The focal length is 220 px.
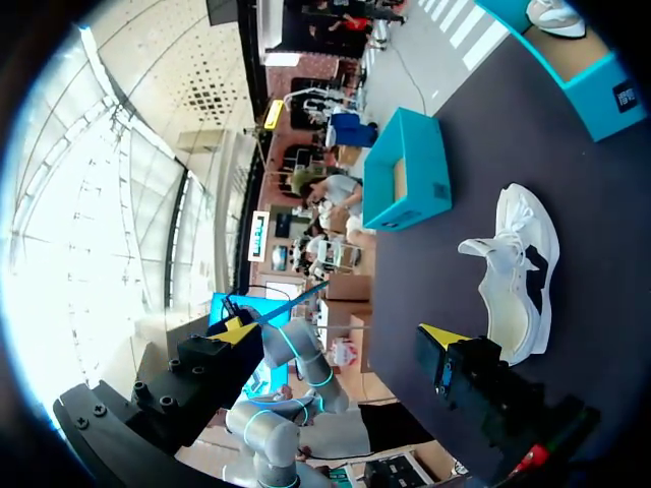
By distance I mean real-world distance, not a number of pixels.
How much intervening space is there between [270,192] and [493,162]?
701.8 cm

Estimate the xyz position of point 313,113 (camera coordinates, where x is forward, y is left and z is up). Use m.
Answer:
(4.493, 0.636, 3.377)

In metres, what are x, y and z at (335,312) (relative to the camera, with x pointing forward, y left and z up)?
(2.698, 0.057, -0.811)

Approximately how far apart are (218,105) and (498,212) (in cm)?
702.8

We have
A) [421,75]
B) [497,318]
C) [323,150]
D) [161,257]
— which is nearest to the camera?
[497,318]

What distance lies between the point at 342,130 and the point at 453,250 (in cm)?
333.6

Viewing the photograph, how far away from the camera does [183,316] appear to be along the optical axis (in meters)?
4.40

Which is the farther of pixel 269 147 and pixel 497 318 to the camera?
pixel 269 147

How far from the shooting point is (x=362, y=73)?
3.96 m

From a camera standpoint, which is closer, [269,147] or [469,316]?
[469,316]

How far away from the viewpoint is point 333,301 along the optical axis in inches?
119.05

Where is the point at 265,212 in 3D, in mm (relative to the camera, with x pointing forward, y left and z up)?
(6548, 2367, 1195)

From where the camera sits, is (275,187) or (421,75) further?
(275,187)

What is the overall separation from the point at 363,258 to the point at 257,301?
231.4cm

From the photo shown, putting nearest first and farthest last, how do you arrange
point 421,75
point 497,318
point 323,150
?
point 497,318 → point 421,75 → point 323,150

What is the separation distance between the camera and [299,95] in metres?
4.33

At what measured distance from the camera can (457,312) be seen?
0.44 m

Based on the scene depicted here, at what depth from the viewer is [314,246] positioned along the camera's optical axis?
12.862 ft

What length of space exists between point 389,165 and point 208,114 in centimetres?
663.0

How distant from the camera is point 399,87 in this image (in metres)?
2.42

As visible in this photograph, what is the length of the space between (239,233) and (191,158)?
2902 mm

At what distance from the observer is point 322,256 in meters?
3.70

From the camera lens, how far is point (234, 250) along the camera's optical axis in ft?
20.36
